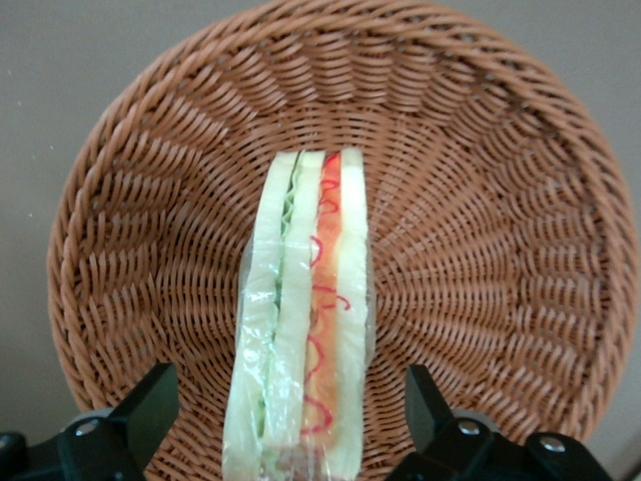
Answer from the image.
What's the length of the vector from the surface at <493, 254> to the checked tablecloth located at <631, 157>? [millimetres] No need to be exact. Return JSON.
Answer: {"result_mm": null}
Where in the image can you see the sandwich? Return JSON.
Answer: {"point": [305, 321]}
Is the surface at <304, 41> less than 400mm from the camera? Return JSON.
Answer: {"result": true}
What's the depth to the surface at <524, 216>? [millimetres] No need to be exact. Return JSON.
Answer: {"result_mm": 222}
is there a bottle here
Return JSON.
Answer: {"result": false}
